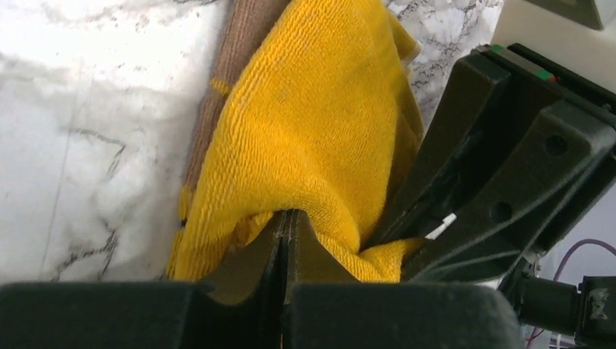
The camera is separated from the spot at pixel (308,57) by 5.2 in.
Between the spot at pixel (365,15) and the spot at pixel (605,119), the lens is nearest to the spot at pixel (605,119).
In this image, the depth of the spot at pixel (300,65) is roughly 5.2 in.
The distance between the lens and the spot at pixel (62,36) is 3.8 in.
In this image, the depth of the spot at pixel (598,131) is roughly 4.8 in.
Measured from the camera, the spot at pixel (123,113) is 4.4 in away.
